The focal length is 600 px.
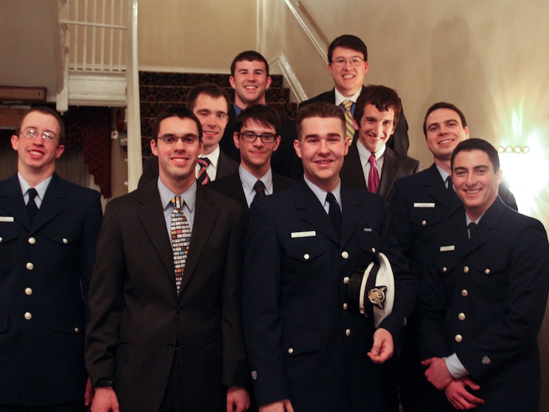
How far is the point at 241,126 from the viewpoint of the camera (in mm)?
2551

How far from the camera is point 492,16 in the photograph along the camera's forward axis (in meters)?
3.18

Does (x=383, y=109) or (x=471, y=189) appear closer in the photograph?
(x=471, y=189)

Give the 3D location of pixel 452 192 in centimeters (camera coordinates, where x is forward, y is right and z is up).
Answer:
(256, 75, 6)

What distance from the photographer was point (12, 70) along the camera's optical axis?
6289 mm

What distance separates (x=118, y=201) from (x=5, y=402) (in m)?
0.83

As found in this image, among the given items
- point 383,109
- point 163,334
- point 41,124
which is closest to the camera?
point 163,334

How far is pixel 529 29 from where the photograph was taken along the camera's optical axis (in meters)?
2.80

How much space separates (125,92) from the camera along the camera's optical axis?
6.76 metres

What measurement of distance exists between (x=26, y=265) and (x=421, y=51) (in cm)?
299

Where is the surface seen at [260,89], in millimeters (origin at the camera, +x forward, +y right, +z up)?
(3266, -78, 633)

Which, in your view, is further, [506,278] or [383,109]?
[383,109]

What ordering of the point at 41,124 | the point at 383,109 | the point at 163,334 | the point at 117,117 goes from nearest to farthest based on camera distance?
the point at 163,334 → the point at 41,124 → the point at 383,109 → the point at 117,117

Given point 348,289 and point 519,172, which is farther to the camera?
point 519,172

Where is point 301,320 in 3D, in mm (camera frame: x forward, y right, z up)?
(1969, 88, -373)

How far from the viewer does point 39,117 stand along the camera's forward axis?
230cm

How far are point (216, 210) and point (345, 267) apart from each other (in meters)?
0.48

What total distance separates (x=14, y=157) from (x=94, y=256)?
6.49 metres

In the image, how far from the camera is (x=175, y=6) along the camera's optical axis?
8307 millimetres

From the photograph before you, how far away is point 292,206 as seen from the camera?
209 cm

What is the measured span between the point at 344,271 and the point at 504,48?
5.67 ft

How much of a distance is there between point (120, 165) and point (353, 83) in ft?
18.4

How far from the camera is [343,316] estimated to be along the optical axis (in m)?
1.98
